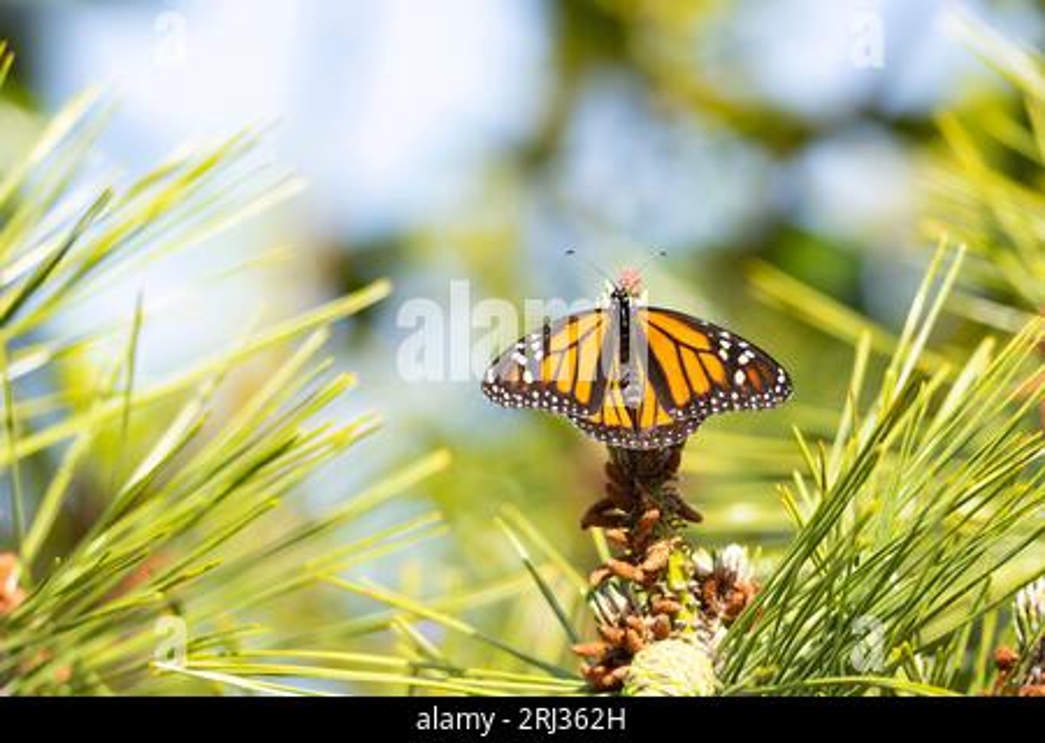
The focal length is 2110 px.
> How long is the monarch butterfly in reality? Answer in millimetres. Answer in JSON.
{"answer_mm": 99}
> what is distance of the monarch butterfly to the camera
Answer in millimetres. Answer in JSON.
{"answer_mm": 708}
